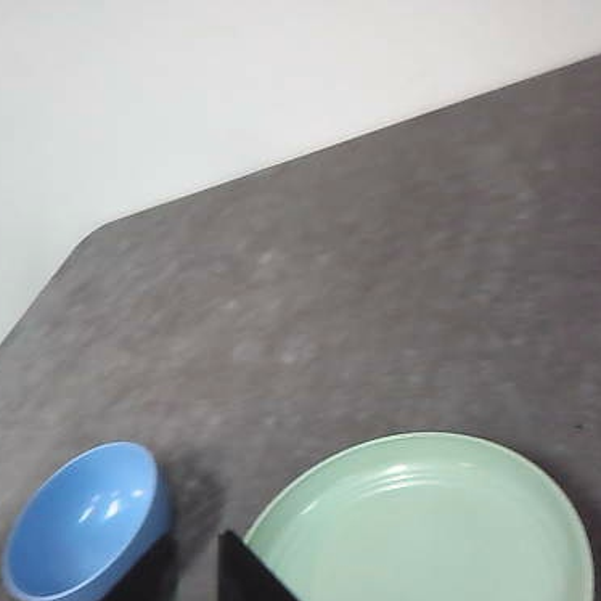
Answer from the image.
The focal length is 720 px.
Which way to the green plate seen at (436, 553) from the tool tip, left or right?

Right

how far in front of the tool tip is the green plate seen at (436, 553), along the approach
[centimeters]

23.4 cm

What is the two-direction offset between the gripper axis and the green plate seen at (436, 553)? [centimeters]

Right: 13.2 cm, down: 16.0 cm

